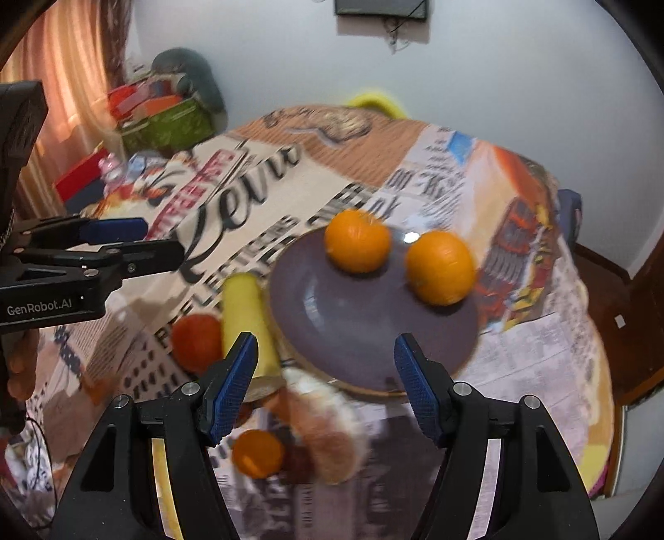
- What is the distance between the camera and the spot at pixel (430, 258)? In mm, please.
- 199 millimetres
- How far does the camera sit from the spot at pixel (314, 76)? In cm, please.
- 99.1 centimetres
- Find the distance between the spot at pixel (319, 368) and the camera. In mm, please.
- 165 millimetres
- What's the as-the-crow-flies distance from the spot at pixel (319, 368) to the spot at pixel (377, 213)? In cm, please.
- 22.7 centimetres
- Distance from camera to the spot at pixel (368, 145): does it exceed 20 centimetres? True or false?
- true
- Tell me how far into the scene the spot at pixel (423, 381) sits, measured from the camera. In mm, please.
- 79 millimetres
